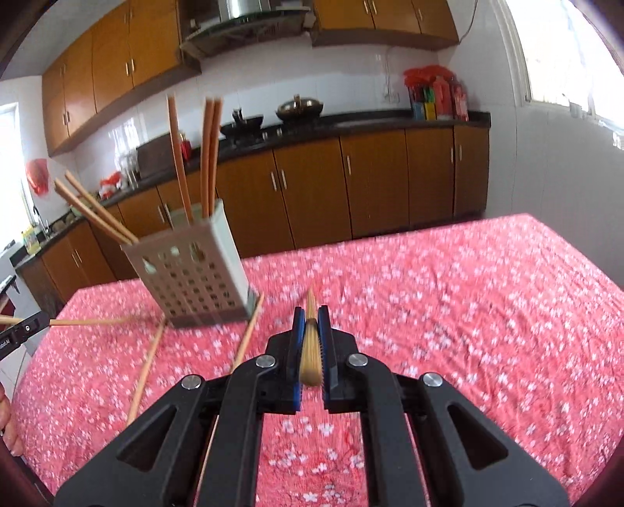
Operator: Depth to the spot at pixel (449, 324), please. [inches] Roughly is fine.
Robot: Estimated at 9 in.
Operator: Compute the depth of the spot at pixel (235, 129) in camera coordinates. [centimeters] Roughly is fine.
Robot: Roughly 128 cm from the viewpoint.
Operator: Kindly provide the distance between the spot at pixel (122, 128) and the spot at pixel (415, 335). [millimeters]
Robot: Estimated: 2431 mm.
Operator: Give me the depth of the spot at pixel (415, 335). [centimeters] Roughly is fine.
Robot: 23 cm or so.
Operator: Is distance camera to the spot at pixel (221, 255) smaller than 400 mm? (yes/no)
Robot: yes
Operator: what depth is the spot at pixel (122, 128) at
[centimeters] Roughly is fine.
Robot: The spot at pixel (122, 128) sits about 140 cm away.
